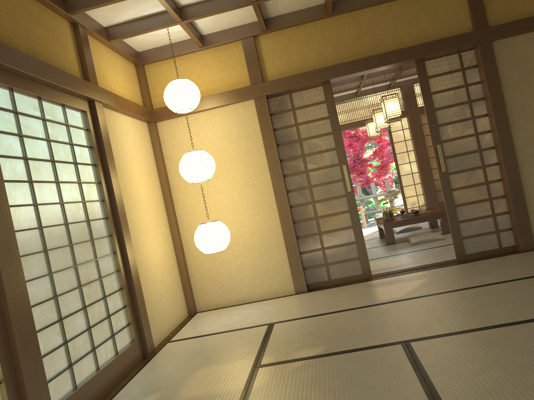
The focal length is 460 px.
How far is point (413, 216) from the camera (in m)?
7.364
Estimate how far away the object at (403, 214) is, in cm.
793.5
